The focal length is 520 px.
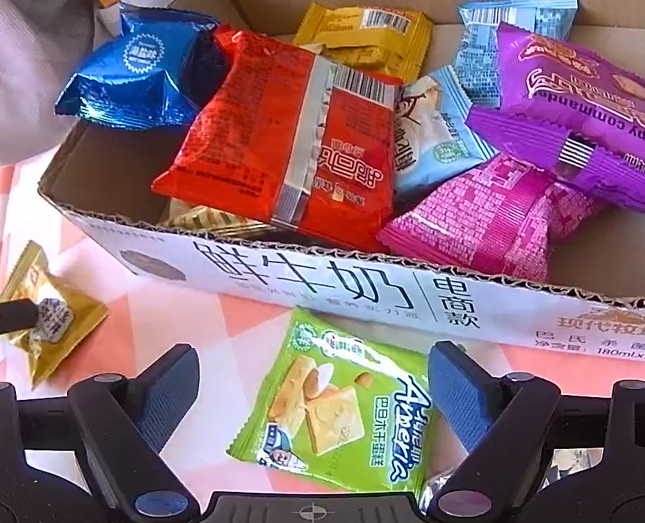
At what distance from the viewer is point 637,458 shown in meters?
0.061

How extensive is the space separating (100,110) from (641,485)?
249 mm

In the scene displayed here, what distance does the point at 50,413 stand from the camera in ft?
0.260

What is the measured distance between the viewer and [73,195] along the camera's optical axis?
0.233 meters

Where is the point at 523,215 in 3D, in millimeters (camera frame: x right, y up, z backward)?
(70, 15, -171)

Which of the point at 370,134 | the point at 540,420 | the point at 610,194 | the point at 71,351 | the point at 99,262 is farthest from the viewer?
the point at 99,262

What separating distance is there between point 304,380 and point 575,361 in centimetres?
10.9

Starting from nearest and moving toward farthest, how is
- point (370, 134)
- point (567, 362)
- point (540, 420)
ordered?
point (540, 420) → point (567, 362) → point (370, 134)

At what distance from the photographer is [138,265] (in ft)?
0.853

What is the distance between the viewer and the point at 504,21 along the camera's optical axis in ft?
0.786

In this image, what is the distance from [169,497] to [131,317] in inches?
9.03

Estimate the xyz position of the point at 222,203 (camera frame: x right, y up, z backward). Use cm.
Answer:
(-3.8, 2.2, -19.5)

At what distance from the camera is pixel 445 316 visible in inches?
7.11

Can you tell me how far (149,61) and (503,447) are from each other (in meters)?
0.209

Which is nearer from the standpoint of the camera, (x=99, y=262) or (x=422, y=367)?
(x=422, y=367)

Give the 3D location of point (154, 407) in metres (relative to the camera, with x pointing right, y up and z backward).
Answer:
(-0.034, -0.030, -0.100)

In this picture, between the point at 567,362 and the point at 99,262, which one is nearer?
the point at 567,362

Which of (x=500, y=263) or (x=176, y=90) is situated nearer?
(x=500, y=263)

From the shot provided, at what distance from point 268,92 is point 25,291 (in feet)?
0.703

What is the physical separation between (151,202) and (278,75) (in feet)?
0.377

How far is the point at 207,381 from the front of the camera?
238 mm

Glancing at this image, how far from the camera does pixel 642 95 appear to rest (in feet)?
0.579

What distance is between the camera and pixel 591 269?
19.0 centimetres
